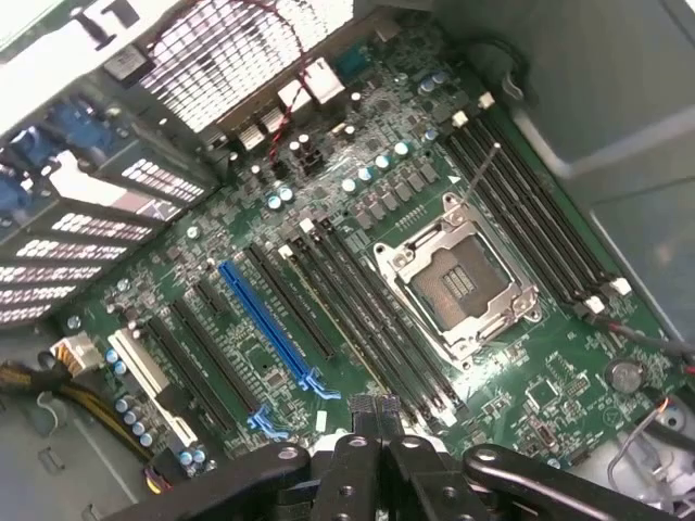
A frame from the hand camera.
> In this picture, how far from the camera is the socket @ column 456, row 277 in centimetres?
27.8
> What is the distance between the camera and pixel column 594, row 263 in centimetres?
27.5
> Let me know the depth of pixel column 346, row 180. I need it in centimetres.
27.3
